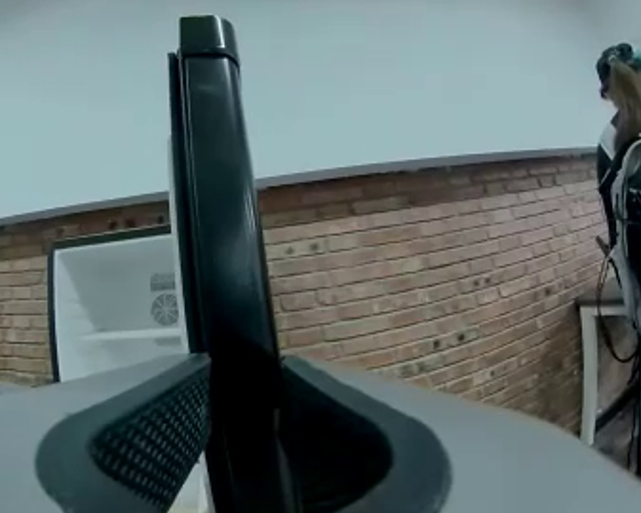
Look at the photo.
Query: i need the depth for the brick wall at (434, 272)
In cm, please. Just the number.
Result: 109.8
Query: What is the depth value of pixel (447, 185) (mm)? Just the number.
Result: 1152
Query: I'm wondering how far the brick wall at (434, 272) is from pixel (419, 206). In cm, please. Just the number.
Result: 25.5
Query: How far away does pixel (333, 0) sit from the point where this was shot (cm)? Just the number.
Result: 102.3
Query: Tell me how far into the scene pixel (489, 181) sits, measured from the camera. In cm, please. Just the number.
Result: 120.1
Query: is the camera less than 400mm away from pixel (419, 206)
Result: no
